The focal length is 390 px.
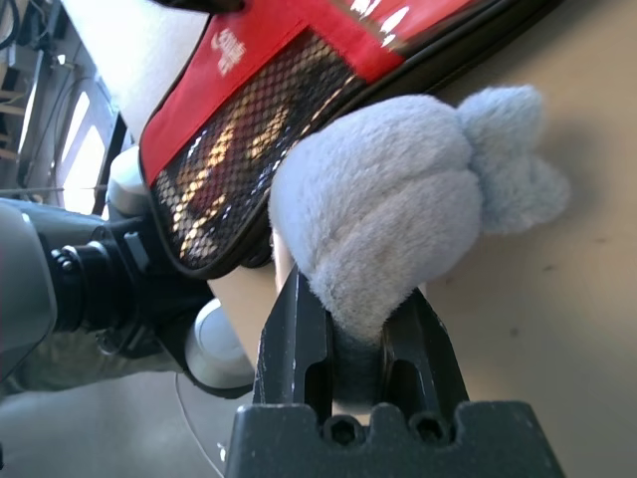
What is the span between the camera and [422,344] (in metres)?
0.083

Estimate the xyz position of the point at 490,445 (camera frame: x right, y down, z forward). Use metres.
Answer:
(0.024, 0.027, 0.051)

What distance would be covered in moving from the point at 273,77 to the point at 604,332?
0.140 metres

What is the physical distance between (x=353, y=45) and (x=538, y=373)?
12.0cm

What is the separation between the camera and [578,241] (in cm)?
11.0

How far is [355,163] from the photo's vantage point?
91mm

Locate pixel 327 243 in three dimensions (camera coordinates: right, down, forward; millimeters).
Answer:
(4, 1, 92)

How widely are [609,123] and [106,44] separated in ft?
1.037

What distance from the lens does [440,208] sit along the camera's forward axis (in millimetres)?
85

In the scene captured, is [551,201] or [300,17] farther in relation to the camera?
[300,17]

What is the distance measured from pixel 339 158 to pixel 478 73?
70mm

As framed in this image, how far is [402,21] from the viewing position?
0.125m

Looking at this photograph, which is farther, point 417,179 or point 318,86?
point 318,86

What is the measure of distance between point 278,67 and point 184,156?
2.51 inches

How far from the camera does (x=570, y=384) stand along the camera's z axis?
11.0cm

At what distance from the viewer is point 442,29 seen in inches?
4.62

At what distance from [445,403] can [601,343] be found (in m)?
0.066

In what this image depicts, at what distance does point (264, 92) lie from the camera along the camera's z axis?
0.512 ft

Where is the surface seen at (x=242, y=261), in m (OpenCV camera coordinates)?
(-0.030, 0.009, 0.166)

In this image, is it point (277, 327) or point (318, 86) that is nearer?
point (277, 327)

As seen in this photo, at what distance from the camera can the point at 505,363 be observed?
0.120m
